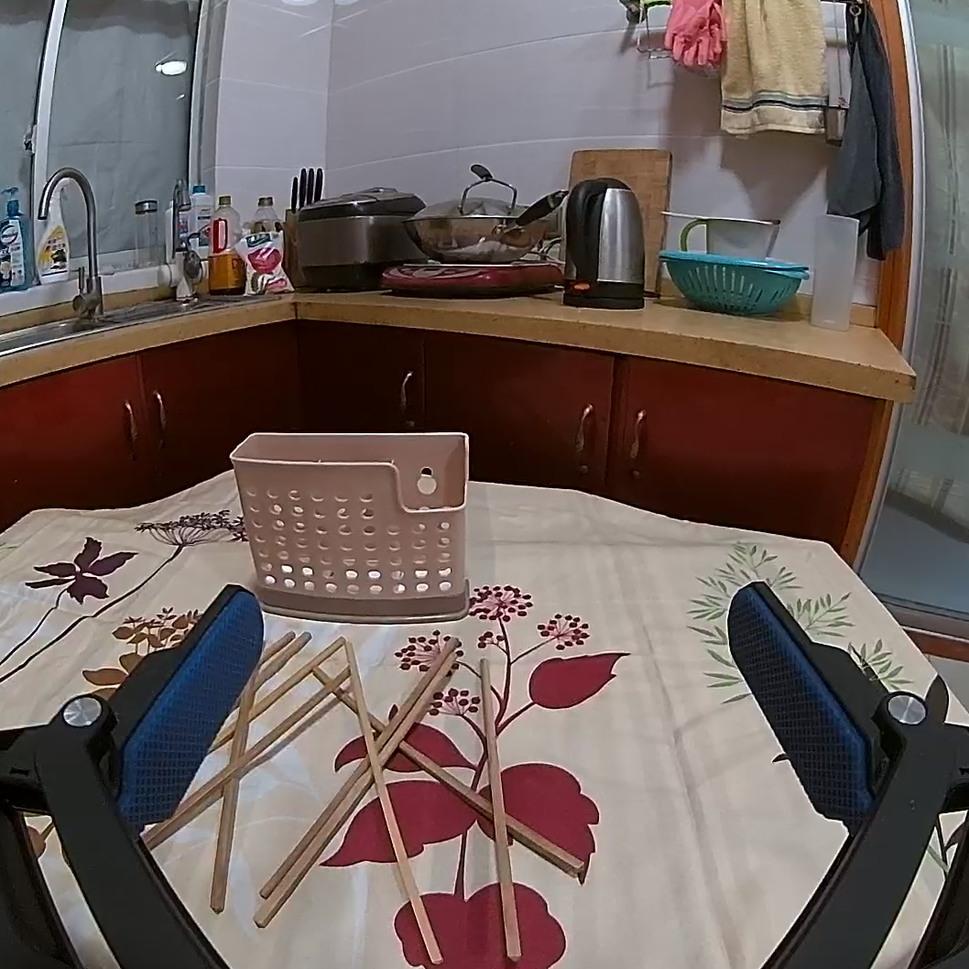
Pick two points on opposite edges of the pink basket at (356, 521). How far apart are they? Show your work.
True size ≈ 15.9 cm
Edges: (350, 434), (350, 621)
Apparent size = 621 − 434 = 187 px
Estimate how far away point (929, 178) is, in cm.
100.2
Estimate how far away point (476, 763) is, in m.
0.315
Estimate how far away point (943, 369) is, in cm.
111.7
